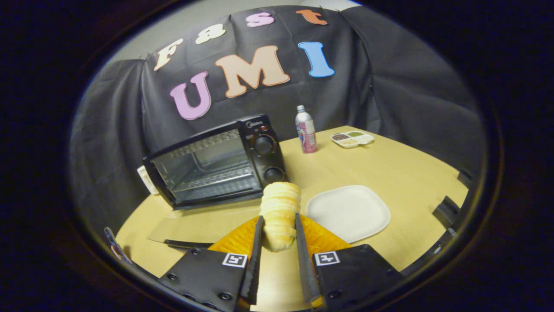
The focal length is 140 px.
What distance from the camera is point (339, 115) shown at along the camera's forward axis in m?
0.724

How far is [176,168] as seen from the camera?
0.346 meters

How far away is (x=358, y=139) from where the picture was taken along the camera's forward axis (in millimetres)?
501

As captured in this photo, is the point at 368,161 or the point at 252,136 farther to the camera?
the point at 368,161

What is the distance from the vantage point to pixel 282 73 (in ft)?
1.996

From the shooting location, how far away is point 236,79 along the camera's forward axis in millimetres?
608

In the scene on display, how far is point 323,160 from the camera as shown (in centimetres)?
45.3

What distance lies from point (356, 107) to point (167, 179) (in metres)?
0.970

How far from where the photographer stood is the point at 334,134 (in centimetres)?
61.4

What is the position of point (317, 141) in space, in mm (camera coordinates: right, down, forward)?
(170, -102, 620)

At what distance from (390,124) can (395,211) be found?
2.490 feet

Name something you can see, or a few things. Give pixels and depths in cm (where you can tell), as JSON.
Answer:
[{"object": "bread roll", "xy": [279, 212], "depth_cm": 13.3}, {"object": "toaster oven", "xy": [216, 161]}, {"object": "tabletop", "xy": [402, 173]}]

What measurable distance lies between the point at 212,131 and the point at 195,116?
23.73 inches

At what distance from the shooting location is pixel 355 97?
2.226 feet

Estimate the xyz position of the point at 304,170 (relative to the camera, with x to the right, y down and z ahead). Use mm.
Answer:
(72, 32, 420)

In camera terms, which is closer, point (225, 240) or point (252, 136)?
point (225, 240)

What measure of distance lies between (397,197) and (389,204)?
3.4 cm

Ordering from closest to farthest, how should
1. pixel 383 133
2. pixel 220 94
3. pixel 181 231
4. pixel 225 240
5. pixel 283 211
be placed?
pixel 225 240 → pixel 283 211 → pixel 181 231 → pixel 220 94 → pixel 383 133
